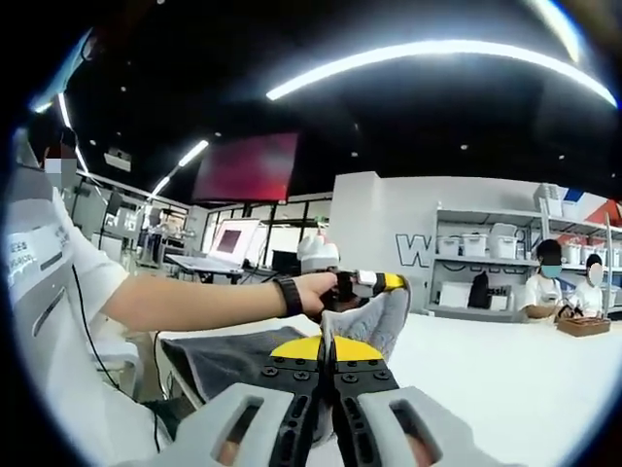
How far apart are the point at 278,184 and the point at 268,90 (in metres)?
1.577

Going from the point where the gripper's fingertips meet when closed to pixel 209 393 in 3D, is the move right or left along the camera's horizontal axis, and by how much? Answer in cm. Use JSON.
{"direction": "left", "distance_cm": 15.4}

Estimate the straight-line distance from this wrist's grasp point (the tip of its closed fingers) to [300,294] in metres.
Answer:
0.175

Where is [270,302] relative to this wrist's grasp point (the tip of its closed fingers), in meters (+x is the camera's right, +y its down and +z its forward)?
(-0.083, 0.026, 0.146)

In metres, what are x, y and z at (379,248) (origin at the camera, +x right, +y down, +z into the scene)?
(0.828, 0.071, 2.890)

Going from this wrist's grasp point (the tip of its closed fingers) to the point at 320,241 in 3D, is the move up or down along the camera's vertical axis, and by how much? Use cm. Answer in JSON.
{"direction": "up", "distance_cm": 5.9}

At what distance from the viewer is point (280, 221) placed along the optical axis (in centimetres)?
470.8

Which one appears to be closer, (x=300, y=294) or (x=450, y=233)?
(x=300, y=294)

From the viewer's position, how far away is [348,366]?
7.8cm

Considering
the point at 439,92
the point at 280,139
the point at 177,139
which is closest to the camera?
the point at 280,139

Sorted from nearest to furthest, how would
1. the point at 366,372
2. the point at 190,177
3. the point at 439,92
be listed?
1. the point at 366,372
2. the point at 439,92
3. the point at 190,177

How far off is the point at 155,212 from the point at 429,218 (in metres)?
6.674

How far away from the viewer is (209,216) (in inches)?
207.85

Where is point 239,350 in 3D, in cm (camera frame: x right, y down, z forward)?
(-15.4, 19.9, 32.4)

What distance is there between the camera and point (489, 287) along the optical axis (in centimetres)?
207.0

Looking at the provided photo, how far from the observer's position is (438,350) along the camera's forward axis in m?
0.462

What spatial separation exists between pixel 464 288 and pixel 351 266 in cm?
160.8

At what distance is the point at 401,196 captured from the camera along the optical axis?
2988 mm

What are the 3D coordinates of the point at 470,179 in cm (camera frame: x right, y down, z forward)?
(226.3, -97.7, 242.0)

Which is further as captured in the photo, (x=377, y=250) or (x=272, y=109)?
(x=377, y=250)

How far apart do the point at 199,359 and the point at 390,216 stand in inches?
122.18

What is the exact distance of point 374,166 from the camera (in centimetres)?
308.9

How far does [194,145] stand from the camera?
294.8 centimetres

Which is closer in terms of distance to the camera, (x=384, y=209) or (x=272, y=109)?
(x=272, y=109)

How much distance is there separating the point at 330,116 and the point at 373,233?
171.9cm

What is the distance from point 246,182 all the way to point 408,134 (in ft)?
7.635

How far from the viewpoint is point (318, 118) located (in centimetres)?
231.3
